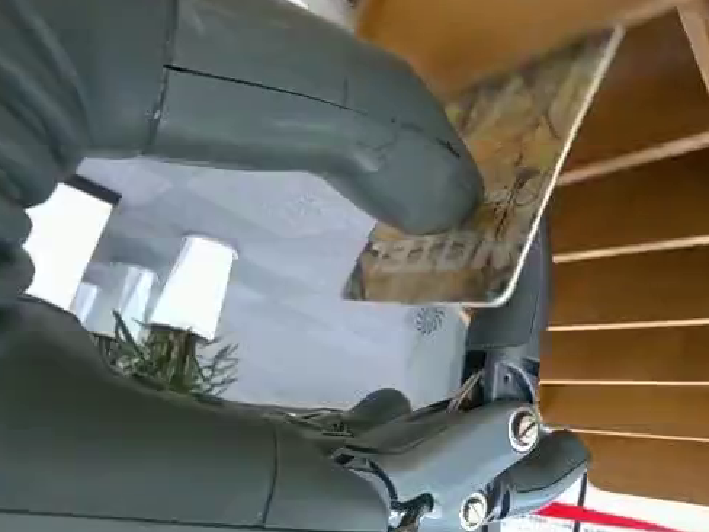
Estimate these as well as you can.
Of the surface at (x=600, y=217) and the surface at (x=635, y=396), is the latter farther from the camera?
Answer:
yes
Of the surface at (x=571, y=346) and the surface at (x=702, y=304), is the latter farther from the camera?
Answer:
no
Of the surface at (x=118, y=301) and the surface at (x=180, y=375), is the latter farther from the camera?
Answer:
no
